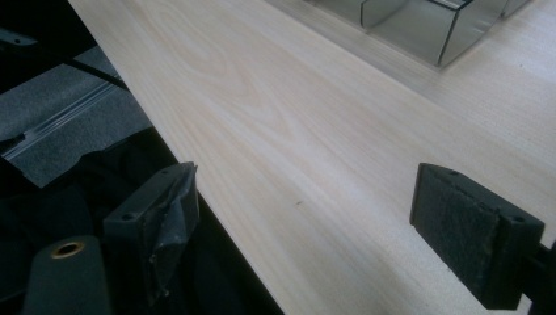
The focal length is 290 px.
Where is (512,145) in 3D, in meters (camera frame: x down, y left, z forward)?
(-0.006, -0.120, 0.145)

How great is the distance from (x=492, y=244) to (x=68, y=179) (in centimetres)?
39.6

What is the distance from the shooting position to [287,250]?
0.457ft

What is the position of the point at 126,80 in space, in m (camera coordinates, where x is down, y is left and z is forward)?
(-0.063, 0.124, 0.234)

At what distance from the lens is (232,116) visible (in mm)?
190

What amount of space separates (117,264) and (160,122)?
0.499 ft

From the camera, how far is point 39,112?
130.8 centimetres

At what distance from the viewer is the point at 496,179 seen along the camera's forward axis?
0.137 meters

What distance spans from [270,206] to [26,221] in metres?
0.263

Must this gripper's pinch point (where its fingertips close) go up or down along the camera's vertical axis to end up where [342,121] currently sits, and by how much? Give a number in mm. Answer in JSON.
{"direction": "up", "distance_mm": 28}

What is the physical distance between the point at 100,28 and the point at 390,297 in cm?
34.1

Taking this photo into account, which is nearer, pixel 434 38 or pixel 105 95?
pixel 434 38

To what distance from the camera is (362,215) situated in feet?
0.462

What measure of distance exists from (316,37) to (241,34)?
63 mm

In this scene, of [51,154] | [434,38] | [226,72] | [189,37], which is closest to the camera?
[434,38]

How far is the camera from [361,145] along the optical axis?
0.161 meters

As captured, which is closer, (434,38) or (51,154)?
(434,38)

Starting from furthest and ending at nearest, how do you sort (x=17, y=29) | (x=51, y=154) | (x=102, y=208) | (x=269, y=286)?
(x=17, y=29) → (x=51, y=154) → (x=102, y=208) → (x=269, y=286)

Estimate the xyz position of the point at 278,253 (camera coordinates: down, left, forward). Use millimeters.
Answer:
(47, -1, 139)

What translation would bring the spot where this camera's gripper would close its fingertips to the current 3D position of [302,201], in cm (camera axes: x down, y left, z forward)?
(1.7, -0.4, 3.8)

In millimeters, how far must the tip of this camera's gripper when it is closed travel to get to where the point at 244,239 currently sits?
55

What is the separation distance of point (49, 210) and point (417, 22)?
35.5 centimetres

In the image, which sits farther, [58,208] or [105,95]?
[105,95]

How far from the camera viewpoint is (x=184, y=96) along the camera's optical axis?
8.27 inches

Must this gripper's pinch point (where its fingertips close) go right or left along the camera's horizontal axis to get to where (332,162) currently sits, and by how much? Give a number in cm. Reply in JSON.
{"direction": "right", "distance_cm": 2.2}

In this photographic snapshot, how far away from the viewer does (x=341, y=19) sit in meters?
0.216

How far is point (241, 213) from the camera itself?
0.154m
